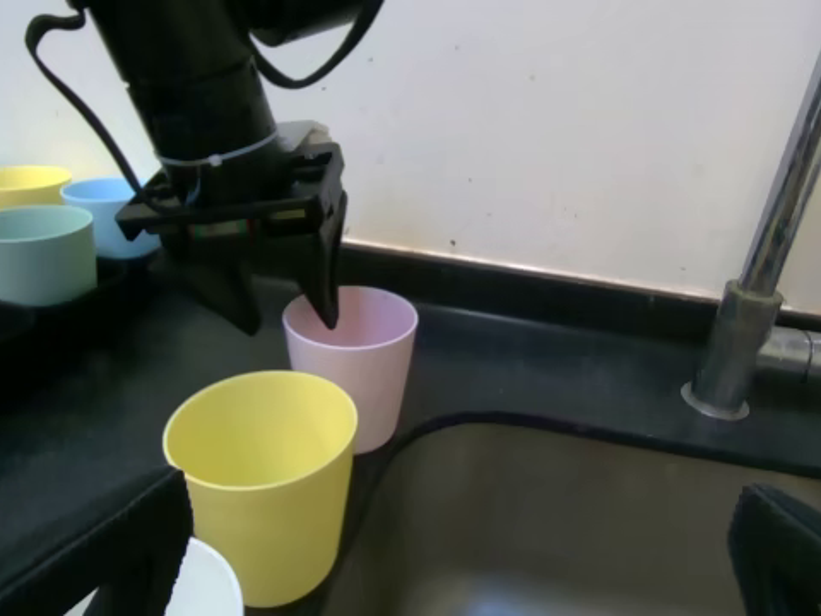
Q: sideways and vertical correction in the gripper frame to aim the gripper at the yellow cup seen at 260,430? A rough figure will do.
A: 10 centimeters to the left, then 10 centimeters down.
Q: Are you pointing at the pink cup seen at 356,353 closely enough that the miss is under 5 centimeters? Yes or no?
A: No.
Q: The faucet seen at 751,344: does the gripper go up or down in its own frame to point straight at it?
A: Down.
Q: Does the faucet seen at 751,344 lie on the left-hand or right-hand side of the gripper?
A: Right.
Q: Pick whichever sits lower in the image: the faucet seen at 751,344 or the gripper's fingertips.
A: The gripper's fingertips.
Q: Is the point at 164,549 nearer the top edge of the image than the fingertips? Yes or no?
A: No.
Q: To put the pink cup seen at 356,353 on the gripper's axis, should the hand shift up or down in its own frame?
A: Down.
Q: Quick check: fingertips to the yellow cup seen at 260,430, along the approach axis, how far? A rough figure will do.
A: 13 centimeters.
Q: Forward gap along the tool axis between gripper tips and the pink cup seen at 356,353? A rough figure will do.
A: 17 centimeters.
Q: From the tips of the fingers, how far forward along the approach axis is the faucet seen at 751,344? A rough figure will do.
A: 26 centimeters.
